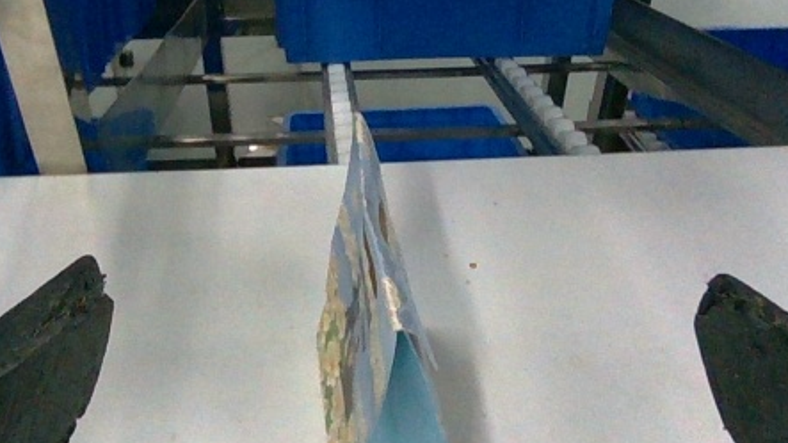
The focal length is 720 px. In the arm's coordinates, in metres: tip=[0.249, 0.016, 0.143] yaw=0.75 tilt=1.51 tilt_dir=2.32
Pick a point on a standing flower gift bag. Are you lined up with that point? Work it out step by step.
Standing flower gift bag: at (369, 394)
Spot straight below the gripper: below the picture
Offset right in the picture ≈ -0.008 m
Offset up in the picture ≈ 0.097 m
Picture right, in the arm's axes = (cos(yaw), sin(yaw)) = (cos(0.75), sin(0.75)) = (0.732, 0.682)
Picture up, in the arm's axes = (-sin(yaw), cos(yaw)) = (-0.682, 0.732)
Move = offset right × picture right + offset up × picture up = -0.008 × (0.732, 0.682) + 0.097 × (-0.682, 0.732) = (-0.072, 0.066) m
New position = tip + move = (0.249, 0.016) + (-0.072, 0.066) = (0.177, 0.082) m
Distance to move = √((-0.072)² + 0.066²) = 0.098 m
Lined up (within 0.02 m)? 0.098 ≥ 0.02, so no
